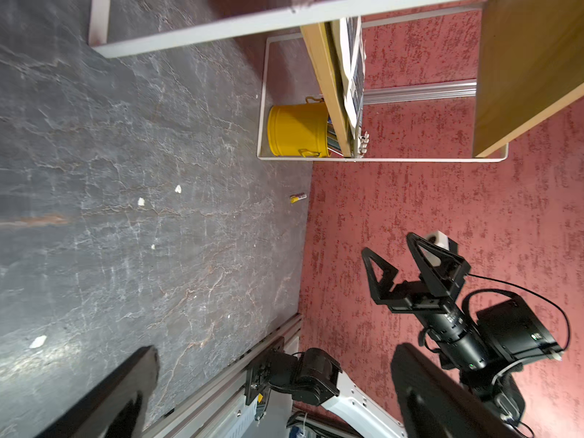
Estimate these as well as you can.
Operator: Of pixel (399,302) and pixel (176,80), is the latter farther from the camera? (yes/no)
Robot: no
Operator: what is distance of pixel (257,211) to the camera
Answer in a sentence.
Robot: The distance between the lens and pixel (257,211) is 45.5 cm.
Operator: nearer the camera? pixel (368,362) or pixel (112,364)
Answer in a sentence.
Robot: Weighing pixel (368,362) against pixel (112,364) for camera distance, the nearer is pixel (112,364).
